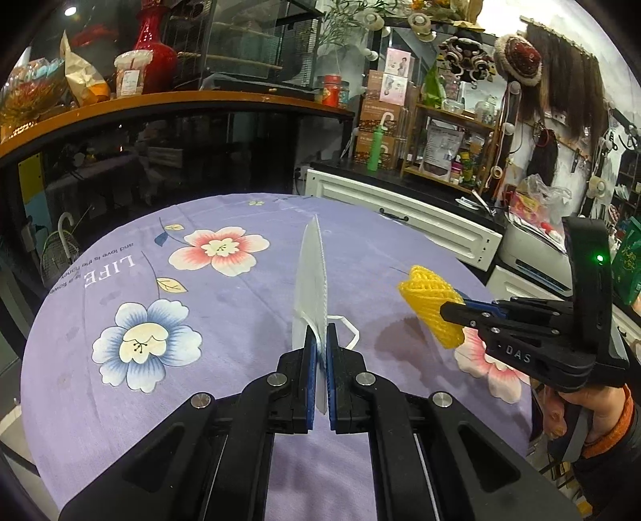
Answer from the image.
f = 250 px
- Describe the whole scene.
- A black gripper in the foreground holds a white blade-like object above a round table with a purple floral cover. At the right, a hand operates another black gripper holding something yellow and textured. Behind them is a cluttered room with shelves, cabinets, bottles and items hanging on the wall.
- How far from the camera would you say the purple flowered cloth at (200,321) is? I need it in centimetres.
- 25.2cm.
- Which object lies further away from the lens, the spot at pixel (171,347) or the spot at pixel (233,204)?
- The spot at pixel (233,204).
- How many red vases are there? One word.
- One
- What's the depth to the spot at pixel (400,127)? I need it in centimetres.
- 91.9cm.
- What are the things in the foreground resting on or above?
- A round table with a cloth cover
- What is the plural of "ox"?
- Oxen
